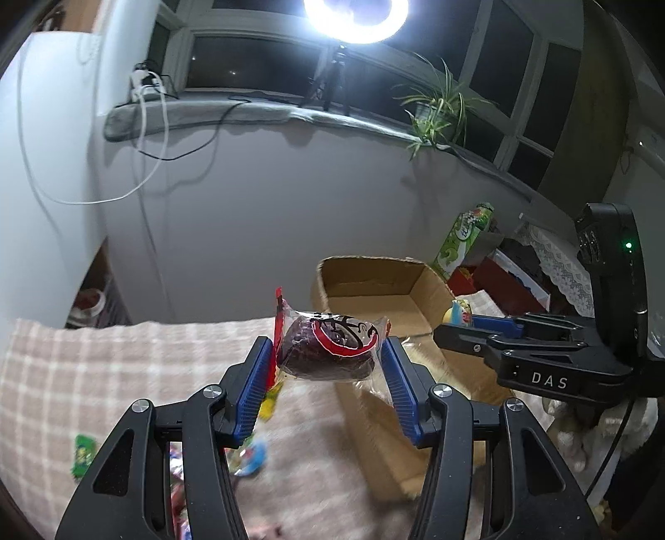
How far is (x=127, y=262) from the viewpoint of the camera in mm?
546

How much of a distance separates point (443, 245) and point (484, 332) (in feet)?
2.728

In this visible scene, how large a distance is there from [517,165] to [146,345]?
242.6 centimetres

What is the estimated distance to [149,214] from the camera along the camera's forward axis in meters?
0.494

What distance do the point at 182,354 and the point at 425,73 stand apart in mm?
1640

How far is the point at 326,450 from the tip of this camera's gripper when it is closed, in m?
0.130

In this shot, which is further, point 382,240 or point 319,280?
point 382,240

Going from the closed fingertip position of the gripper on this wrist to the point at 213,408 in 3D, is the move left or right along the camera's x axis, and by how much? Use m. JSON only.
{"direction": "left", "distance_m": 0.036}

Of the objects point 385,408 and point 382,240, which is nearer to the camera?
point 385,408

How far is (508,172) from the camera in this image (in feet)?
5.308

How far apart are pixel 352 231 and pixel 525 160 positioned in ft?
6.271

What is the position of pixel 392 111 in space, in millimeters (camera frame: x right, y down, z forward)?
(364, -919, 1182)

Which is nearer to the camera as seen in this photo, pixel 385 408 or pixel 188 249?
pixel 385 408

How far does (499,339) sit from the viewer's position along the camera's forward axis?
0.407 ft

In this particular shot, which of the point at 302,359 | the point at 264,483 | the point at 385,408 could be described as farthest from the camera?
the point at 385,408

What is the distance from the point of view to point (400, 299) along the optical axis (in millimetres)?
358

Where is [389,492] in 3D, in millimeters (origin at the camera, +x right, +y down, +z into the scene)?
(45, 158, 133)

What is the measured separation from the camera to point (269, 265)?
2.320ft

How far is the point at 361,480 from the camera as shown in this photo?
0.169 metres

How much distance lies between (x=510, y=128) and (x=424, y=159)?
163.7cm

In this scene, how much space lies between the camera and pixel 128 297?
2.012 feet

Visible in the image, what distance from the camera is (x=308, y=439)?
192mm

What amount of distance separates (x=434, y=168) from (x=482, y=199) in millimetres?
297

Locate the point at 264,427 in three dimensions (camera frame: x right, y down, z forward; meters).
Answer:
(-0.055, 0.132, 0.191)

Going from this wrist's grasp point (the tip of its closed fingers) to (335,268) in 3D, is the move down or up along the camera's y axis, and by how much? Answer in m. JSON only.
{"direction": "up", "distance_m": 0.045}

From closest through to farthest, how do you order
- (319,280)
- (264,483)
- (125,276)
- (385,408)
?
(264,483), (385,408), (319,280), (125,276)

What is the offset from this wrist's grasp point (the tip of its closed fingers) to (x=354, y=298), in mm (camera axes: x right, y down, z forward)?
(35, -6, 205)
